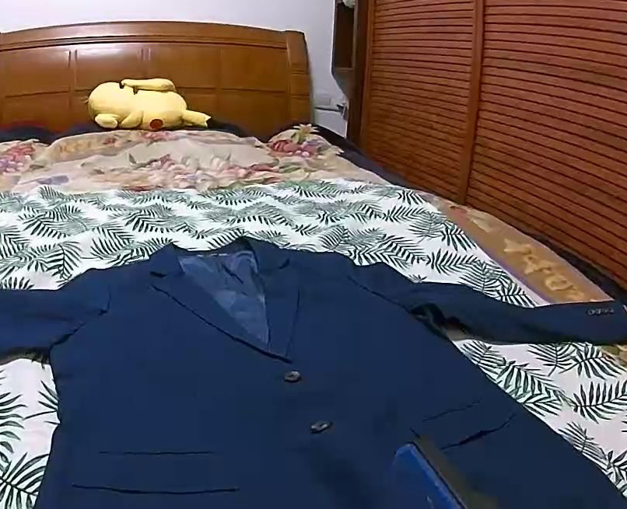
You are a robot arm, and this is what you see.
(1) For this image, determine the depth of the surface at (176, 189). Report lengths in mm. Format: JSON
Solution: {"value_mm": 1215}
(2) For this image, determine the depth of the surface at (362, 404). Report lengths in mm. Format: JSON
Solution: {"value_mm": 450}
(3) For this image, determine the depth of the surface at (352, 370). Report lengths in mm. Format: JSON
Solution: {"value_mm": 513}
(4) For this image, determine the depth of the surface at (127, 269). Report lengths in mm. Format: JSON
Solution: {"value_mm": 674}
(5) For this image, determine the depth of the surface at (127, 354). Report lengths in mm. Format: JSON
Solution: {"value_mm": 457}
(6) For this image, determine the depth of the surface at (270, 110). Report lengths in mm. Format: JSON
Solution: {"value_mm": 2064}
